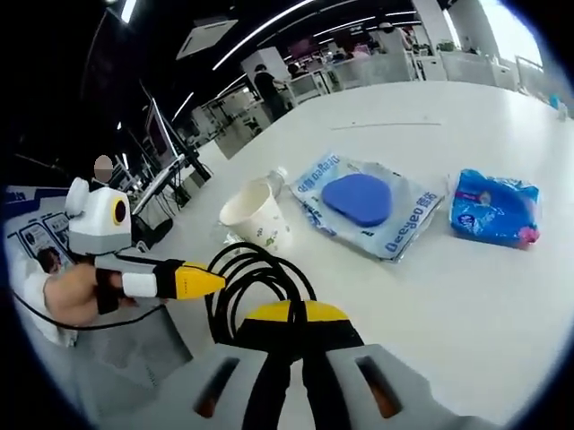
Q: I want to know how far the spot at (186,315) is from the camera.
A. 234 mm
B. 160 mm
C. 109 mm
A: A
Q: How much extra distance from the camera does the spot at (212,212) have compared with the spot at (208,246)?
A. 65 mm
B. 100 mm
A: B
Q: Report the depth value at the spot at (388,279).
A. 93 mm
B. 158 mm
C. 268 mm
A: B
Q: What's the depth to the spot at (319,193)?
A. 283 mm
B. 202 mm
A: A
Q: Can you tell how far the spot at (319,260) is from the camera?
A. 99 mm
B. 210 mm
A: B
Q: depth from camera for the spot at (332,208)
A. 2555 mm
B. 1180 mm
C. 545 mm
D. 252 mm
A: D
